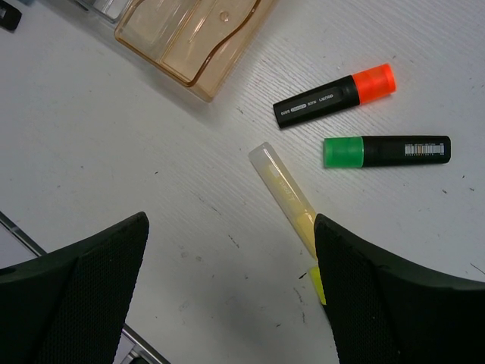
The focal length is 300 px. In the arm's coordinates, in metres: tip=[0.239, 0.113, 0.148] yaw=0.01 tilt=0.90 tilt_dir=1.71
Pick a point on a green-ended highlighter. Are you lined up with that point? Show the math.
Green-ended highlighter: at (358, 152)
Going straight down, the gripper lands at: (257, 204)
Offset right in the picture ~ 0.087 m
Offset up in the picture ~ 0.047 m
Picture right, in the arm's axes = (cos(yaw), sin(yaw)) = (cos(0.01), sin(0.01)) = (1.000, 0.010)
Picture up, in the arm's axes = (-sin(yaw), cos(yaw)) = (-0.010, 1.000)
Move = offset right * picture right + offset up * picture up = 0.087 * (1.000, 0.010) + 0.047 * (-0.010, 1.000) = (0.087, 0.048) m
New position = tip + move = (0.239, 0.113) + (0.087, 0.048) = (0.326, 0.161) m
Distance to move = sqrt(0.087**2 + 0.048**2) = 0.099 m
Lined up (within 0.02 m)? 0.099 >= 0.02, so no
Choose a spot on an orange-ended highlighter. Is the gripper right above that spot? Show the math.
Orange-ended highlighter: at (358, 89)
Going straight down, the gripper lands at: (257, 204)
Offset right in the picture ~ 0.087 m
Offset up in the picture ~ 0.101 m
Picture right, in the arm's axes = (cos(yaw), sin(yaw)) = (cos(0.01), sin(0.01)) = (1.000, 0.010)
Picture up, in the arm's axes = (-sin(yaw), cos(yaw)) = (-0.010, 1.000)
Move = offset right * picture right + offset up * picture up = 0.087 * (1.000, 0.010) + 0.101 * (-0.010, 1.000) = (0.086, 0.102) m
New position = tip + move = (0.239, 0.113) + (0.086, 0.102) = (0.325, 0.215) m
Distance to move = sqrt(0.086**2 + 0.102**2) = 0.133 m
Lined up (within 0.02 m)? 0.133 >= 0.02, so no
